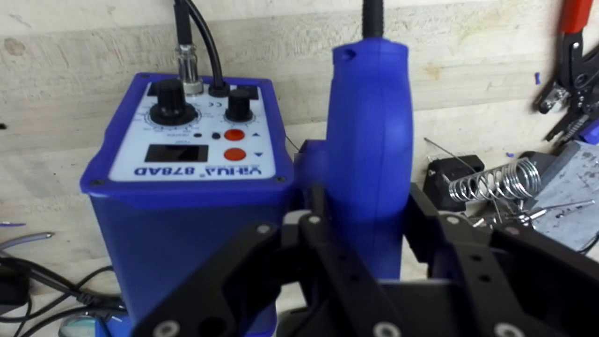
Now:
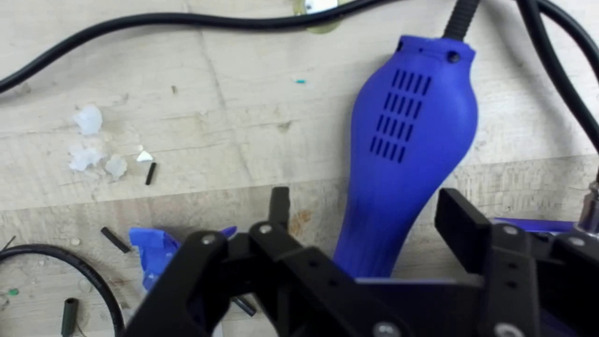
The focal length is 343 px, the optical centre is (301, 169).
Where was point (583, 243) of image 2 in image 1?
on the gripper
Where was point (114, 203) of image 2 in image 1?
out of view
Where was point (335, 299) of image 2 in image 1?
on the gripper
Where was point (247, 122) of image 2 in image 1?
out of view
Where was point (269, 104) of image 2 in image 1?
out of view
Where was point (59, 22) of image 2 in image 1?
out of view
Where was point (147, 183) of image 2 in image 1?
out of view
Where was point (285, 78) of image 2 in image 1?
out of view
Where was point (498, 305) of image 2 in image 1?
on the gripper
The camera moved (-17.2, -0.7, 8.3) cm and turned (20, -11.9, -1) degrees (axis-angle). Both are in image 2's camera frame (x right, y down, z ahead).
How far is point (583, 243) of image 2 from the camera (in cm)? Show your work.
In image 1: it moves with the camera, so can't triangulate
Depth by eye ≈ 11.1 cm
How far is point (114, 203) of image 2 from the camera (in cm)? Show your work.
In image 1: out of view, so can't triangulate
Depth by eye ≈ 20.5 cm
